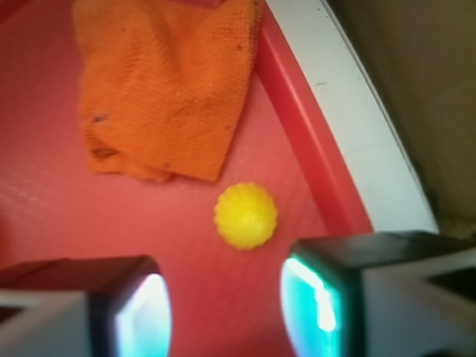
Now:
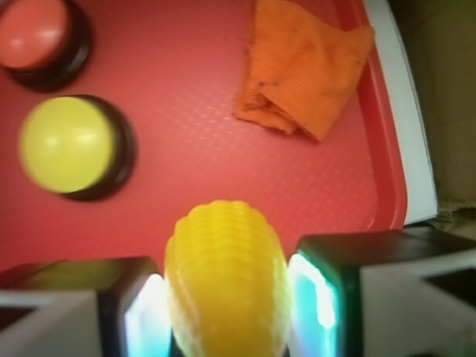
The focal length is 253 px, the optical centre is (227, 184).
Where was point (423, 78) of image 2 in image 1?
[369, 42]
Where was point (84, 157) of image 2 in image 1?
out of view
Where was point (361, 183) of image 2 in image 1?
[302, 229]
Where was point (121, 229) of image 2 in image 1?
out of view
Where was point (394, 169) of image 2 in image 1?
[343, 201]
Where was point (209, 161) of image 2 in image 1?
[70, 241]
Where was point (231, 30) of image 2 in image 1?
[72, 53]
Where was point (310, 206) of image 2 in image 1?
[227, 280]
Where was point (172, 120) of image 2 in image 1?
[16, 193]
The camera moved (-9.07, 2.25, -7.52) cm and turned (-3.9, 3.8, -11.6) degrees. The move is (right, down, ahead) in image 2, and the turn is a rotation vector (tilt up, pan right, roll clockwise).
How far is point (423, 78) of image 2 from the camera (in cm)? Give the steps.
Match in image 1: (369, 42)
Lens distortion: too large to triangulate
Depth by eye ≈ 21.5 cm
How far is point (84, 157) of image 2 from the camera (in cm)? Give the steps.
Match in image 1: out of view, so can't triangulate
Depth by eye ≈ 17.7 cm
